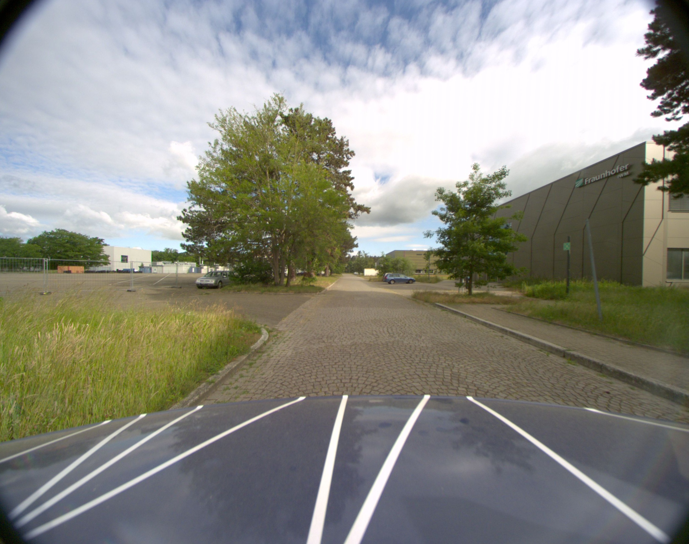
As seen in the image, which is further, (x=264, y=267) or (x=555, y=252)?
(x=555, y=252)

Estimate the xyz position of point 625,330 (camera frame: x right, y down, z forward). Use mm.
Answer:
(6647, 1321, 5741)

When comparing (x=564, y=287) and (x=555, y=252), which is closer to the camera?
(x=564, y=287)

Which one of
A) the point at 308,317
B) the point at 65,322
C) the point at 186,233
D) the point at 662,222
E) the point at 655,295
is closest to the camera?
the point at 65,322

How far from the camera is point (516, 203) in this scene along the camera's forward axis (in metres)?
27.7

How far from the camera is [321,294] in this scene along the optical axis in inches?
697

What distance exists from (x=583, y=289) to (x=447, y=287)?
1159 centimetres

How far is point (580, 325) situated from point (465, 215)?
25.6ft

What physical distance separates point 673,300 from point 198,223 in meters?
31.3

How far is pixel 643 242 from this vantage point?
622 inches

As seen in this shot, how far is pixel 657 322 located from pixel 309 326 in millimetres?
8996

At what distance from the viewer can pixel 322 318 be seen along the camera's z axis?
8.60 meters

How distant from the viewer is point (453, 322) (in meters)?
8.37

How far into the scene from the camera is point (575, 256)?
20.7m

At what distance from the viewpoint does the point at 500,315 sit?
897 cm

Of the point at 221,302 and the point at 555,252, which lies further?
the point at 555,252

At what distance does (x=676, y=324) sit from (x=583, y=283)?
1411cm

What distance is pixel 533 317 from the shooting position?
26.3ft

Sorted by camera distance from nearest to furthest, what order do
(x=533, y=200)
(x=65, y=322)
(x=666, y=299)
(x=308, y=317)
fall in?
(x=65, y=322)
(x=308, y=317)
(x=666, y=299)
(x=533, y=200)

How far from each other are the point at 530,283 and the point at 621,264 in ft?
17.6

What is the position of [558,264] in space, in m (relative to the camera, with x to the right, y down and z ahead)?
(19.52, -0.97, 22.18)

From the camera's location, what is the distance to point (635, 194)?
16181 millimetres

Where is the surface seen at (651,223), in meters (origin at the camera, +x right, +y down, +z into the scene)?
(19.83, -3.34, 15.71)
